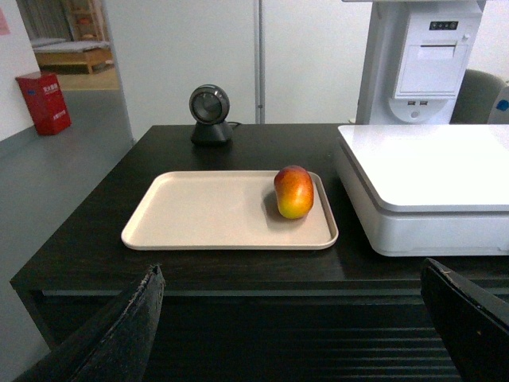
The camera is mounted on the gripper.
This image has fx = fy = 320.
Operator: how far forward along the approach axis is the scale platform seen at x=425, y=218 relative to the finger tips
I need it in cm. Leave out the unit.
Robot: 22.5
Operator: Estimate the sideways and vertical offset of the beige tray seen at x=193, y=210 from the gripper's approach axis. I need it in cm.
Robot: left 11.3; down 20.6
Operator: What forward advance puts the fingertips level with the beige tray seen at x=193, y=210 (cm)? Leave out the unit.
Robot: 35.4
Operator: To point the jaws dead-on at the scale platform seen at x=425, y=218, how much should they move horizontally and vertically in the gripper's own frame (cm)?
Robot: right 18.0; down 13.5
